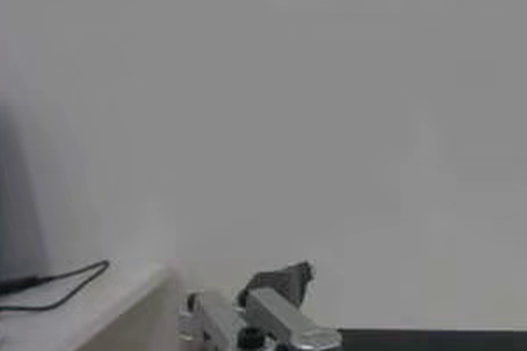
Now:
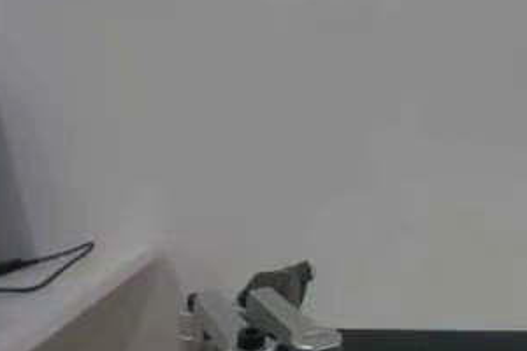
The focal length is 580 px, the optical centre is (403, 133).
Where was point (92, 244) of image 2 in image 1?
[106, 263]
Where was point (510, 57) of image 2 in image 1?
[522, 82]
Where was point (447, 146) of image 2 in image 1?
[458, 170]
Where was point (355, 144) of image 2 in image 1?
[368, 167]
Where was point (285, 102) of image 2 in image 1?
[299, 125]
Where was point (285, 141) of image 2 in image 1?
[298, 163]
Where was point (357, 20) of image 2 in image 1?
[371, 44]
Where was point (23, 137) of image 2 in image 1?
[42, 156]
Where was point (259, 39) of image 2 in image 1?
[274, 62]
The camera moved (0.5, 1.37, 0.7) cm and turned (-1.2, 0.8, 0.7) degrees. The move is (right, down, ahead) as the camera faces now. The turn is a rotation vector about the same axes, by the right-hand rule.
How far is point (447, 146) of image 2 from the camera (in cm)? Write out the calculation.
Match in image 1: (458, 170)
Lens distortion: small
Without the rotation = (458, 170) rotated by (1.2, -0.8, -0.7) degrees = (450, 157)
Disparity in y = 157 - 146 = 11 px
Pixels from centre = 157 - 133 = 24 px
Depth = (focal length * move down - pixels from centre * move ahead) / disparity = (580 * 1.37 - 24 * 0.7) / 11 = (794.6 - 16.8) / 11 = 777.8 / 11 = 70.7 cm
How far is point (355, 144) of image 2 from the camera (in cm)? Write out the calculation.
Match in image 1: (368, 167)
Lens distortion: small
Without the rotation = (368, 167) rotated by (1.2, -0.8, -0.7) degrees = (360, 155)
Disparity in y = 155 - 144 = 11 px
Pixels from centre = 155 - 133 = 22 px
Depth = (focal length * move down - pixels from centre * move ahead) / disparity = (580 * 1.37 - 22 * 0.7) / 11 = (794.6 - 15.4) / 11 = 779.2 / 11 = 70.8 cm
